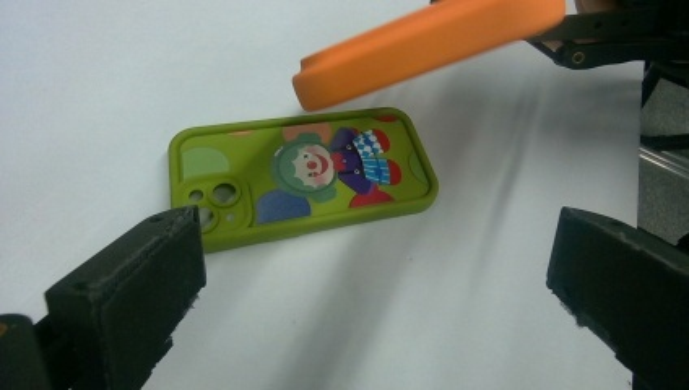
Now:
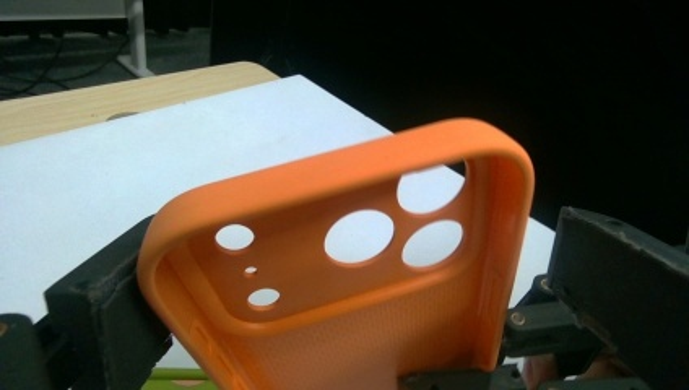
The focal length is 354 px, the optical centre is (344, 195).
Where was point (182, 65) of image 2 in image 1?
out of view
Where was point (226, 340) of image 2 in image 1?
moved
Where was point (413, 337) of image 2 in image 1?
moved
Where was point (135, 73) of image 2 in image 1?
out of view
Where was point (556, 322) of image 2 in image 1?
moved
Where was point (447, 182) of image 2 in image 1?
out of view
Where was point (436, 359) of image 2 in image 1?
moved
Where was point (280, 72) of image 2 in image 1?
out of view
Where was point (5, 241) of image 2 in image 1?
[27, 62]
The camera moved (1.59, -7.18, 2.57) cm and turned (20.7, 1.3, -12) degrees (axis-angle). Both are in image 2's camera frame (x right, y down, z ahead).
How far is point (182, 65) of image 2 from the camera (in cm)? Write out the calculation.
Same point in image 1: out of view, so can't triangulate
Estimated depth ≈ 181.1 cm
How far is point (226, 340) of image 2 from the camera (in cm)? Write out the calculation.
Same point in image 1: it moved, so can't triangulate
Estimated depth ≈ 8.1 cm
